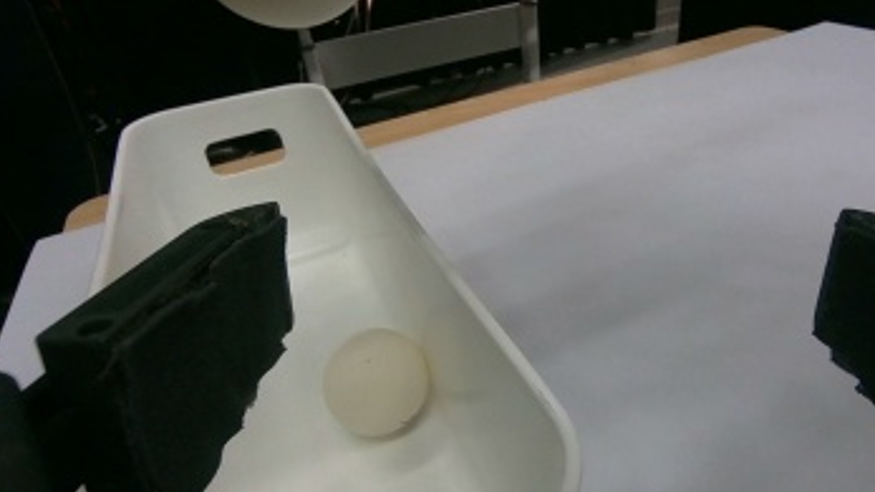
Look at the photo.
1. What's the actual width across the ping-pong ball? A rough figure will do.
0.04 m.
2. Please report the distance between the lens and the ping-pong ball. A rough figure will do.
0.21 m.
